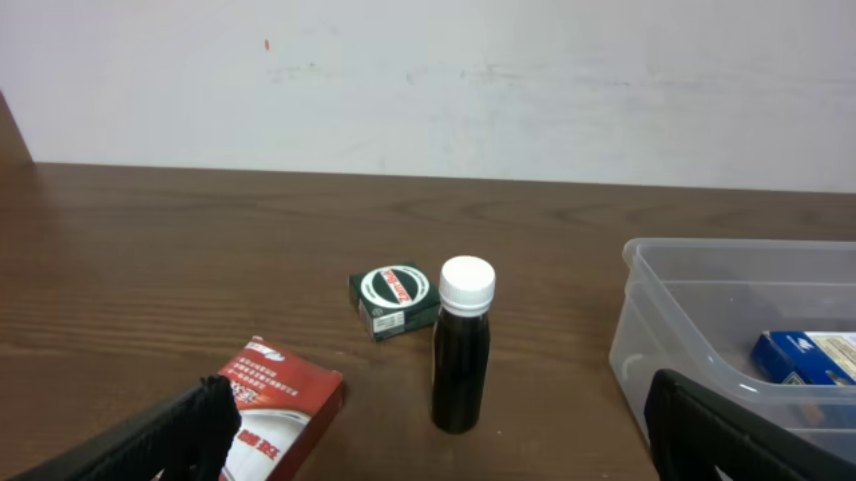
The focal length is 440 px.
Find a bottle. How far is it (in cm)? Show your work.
Position in the image: (468, 278)
Edges: (434, 343), (489, 347)
Apparent size = sqrt((489 - 434)^2 + (347 - 343)^2) = 55 px
Real size ≈ 3.1 cm
Depth = focal length * real size / apparent size = 440 * 3.1 / 55 = 24.8 cm
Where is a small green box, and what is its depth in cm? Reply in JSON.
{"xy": [393, 293], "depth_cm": 35.0}
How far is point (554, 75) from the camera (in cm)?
54.6
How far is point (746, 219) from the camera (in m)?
0.551
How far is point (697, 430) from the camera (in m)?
0.078
